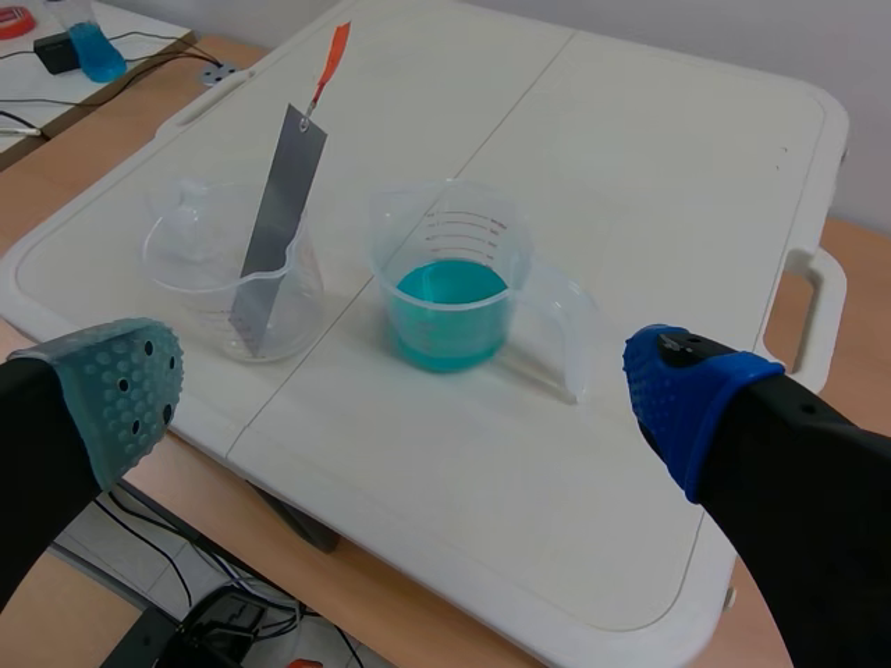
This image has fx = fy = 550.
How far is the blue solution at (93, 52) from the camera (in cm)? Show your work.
True size ≈ 6.1 cm
Endpoints: (79, 63), (108, 42)
Apparent size = √((108 − 79)² + (63 − 42)²) = 36 px
Distance = focal length × true size / apparent size = 550 × 6.1 / 36 = 93.2 cm
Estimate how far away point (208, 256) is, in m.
0.354
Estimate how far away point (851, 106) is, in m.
0.603
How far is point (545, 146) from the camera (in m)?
0.471
